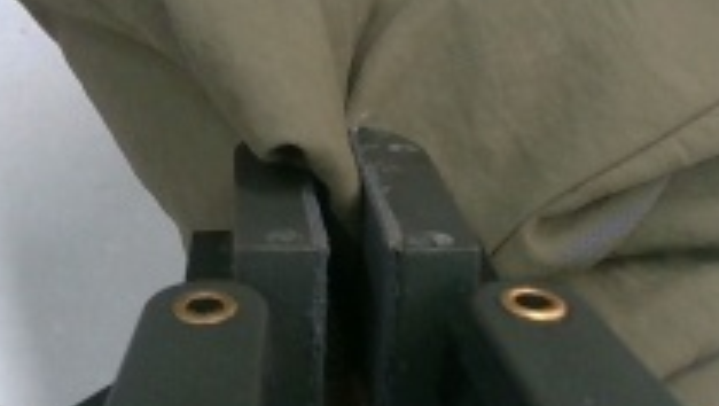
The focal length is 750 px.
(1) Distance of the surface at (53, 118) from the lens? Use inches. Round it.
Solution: The surface at (53, 118) sits about 8 inches away.
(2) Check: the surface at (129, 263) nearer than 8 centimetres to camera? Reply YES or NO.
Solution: NO.
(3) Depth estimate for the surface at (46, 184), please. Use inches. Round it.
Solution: Approximately 8 inches.
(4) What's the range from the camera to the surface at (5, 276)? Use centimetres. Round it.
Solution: Depth: 18 centimetres.
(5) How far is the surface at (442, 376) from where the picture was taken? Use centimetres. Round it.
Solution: 8 centimetres from the camera.
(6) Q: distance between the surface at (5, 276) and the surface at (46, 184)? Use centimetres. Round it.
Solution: It's about 3 centimetres.
